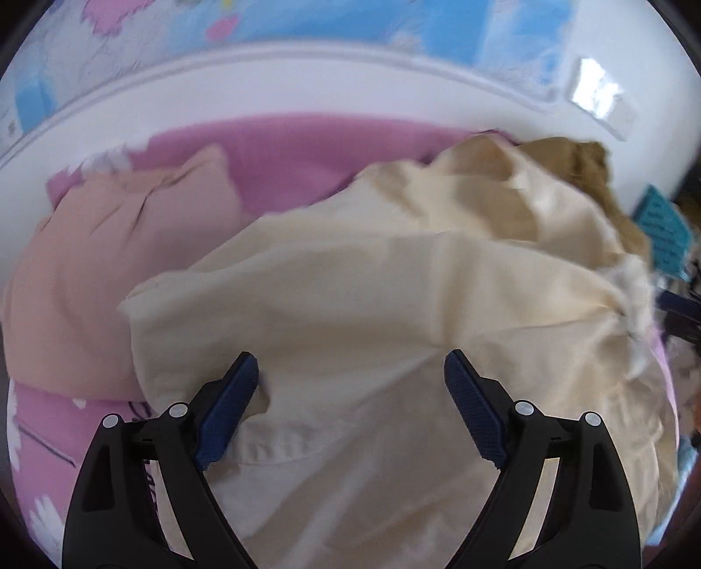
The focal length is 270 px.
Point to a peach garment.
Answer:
(88, 245)

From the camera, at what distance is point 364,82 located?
22.5 centimetres

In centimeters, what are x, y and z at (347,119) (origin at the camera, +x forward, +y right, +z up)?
(25.8, -0.3, 17.9)

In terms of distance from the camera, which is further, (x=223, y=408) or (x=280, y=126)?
(x=280, y=126)

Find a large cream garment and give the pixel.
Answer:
(373, 298)

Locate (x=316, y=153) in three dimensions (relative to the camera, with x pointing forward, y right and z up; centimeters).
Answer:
(27.0, -3.7, 14.1)

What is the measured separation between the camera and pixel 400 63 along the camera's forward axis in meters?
0.209

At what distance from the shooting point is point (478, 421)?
7.6cm

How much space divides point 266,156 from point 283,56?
4.49 inches

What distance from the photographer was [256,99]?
0.717ft

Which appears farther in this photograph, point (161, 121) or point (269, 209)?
point (269, 209)

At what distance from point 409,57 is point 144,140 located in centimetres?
30.6

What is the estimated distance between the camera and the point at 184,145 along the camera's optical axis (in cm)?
22.9

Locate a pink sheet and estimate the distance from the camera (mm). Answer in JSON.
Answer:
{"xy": [281, 153], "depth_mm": 262}

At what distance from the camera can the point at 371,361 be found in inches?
4.81

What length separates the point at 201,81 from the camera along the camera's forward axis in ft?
0.603

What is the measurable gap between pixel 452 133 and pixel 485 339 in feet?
0.887

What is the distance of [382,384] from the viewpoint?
0.118m

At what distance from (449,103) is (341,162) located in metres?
0.150

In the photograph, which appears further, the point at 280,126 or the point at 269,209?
the point at 269,209
